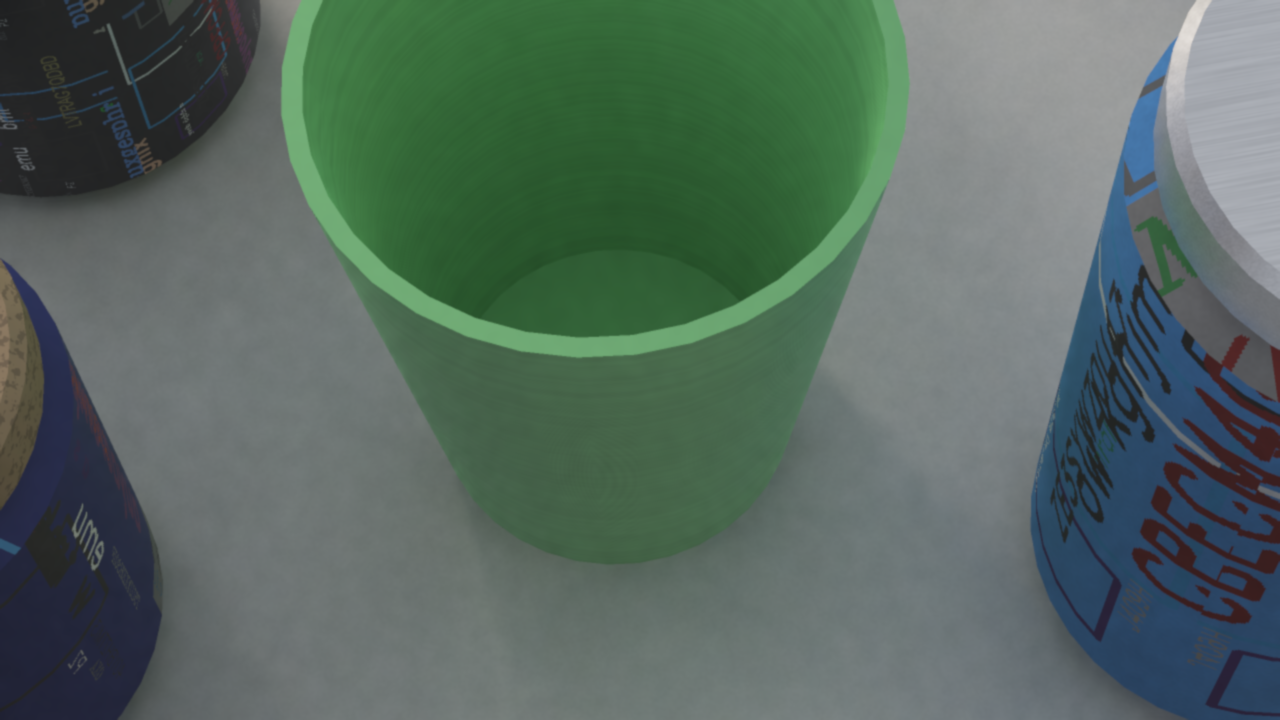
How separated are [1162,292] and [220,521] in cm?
19.1

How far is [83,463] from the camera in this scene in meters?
0.408

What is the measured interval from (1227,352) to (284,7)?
23.6 cm

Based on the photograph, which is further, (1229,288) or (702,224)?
(702,224)

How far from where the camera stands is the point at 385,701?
0.466 meters

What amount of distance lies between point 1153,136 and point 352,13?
121mm

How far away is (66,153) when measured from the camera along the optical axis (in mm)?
491

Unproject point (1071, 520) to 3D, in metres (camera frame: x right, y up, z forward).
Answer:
(0.069, -0.025, 0.436)

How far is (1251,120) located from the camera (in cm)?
34.8

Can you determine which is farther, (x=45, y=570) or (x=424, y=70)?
(x=424, y=70)

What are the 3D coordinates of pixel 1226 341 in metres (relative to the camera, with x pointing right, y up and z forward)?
(0.076, 0.002, 0.354)

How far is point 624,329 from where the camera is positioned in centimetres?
49.2

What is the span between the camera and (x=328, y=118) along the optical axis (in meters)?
0.407

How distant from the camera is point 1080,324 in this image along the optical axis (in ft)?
1.347

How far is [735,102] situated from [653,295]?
0.178 ft

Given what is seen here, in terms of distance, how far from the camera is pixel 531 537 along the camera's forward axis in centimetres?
47.2

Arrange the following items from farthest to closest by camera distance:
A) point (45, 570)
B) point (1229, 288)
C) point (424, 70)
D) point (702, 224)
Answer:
point (702, 224) > point (424, 70) > point (45, 570) > point (1229, 288)

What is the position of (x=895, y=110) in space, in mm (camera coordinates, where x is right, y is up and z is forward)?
(36, 35, 389)

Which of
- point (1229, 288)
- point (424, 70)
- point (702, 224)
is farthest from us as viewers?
point (702, 224)

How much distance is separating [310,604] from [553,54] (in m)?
0.104

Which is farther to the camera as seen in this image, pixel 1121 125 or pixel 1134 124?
pixel 1121 125

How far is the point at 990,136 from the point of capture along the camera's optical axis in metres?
0.512

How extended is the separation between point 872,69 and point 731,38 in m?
0.044
